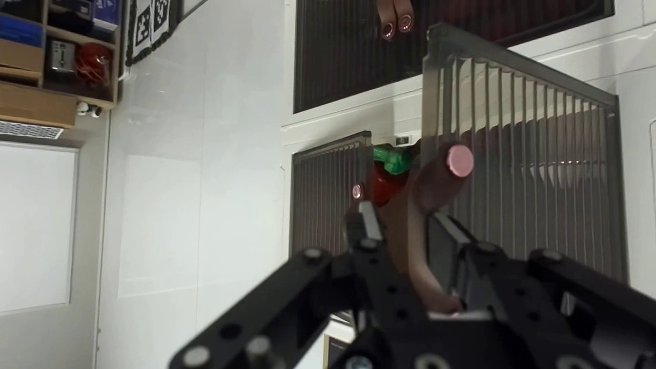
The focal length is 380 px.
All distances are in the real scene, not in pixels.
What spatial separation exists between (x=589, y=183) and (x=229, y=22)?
50.82 inches

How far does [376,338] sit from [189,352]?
42 millimetres

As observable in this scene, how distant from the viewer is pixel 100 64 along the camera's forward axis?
80.44 inches

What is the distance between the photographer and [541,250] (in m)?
0.126

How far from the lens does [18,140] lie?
191.9 cm

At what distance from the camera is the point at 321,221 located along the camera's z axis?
1.692 feet

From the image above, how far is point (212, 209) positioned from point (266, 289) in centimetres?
126.9

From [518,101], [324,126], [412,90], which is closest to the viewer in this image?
[518,101]

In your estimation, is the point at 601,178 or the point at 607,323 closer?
the point at 607,323

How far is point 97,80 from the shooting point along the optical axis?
2038 mm

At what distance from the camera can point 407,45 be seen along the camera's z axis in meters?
0.407

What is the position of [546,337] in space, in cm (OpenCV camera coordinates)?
(4.6, 3.2, 8.0)

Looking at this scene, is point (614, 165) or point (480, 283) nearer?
point (480, 283)

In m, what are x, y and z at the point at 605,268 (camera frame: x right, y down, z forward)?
(0.190, 0.058, 0.258)

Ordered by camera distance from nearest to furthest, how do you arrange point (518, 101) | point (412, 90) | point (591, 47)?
point (518, 101)
point (591, 47)
point (412, 90)

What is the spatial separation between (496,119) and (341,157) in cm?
28.5

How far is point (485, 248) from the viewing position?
0.416ft

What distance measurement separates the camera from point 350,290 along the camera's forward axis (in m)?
0.119

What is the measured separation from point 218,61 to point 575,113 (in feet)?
4.202

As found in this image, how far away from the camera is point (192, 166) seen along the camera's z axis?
1435 millimetres

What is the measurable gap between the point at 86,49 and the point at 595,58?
2364 mm

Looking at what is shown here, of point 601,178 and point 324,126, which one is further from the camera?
point 324,126

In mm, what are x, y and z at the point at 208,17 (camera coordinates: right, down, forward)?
(-446, -625, 1404)
